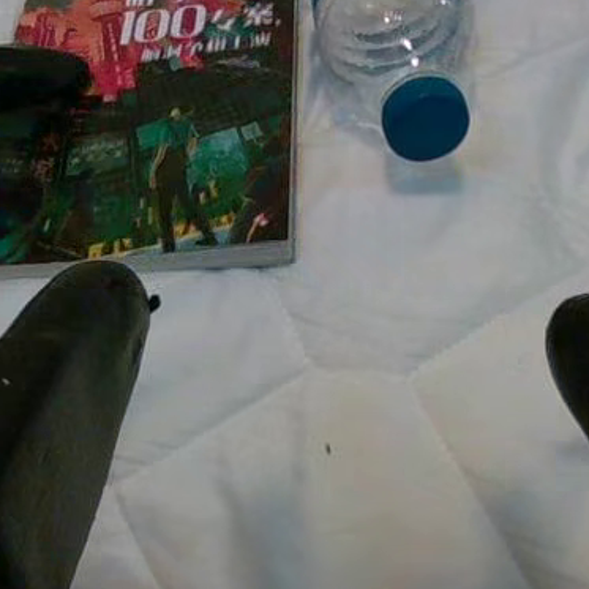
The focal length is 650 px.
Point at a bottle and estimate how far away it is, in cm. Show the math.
Position in the image: (392, 10)
Opposite edges: (316, 29), (471, 10)
Size in pixels = √((471 − 316)² + (29 − 10)²) = 156 px
Actual size ≈ 6.7 cm
Depth = focal length × actual size / size in pixels = 650 × 6.7 / 156 = 27.9 cm
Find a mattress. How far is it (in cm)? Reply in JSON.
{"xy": [354, 460], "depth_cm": 22.6}
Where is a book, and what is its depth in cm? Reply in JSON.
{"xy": [168, 169], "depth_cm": 27.4}
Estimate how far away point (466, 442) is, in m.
0.22
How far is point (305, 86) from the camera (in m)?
0.30
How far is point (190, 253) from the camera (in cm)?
25.5
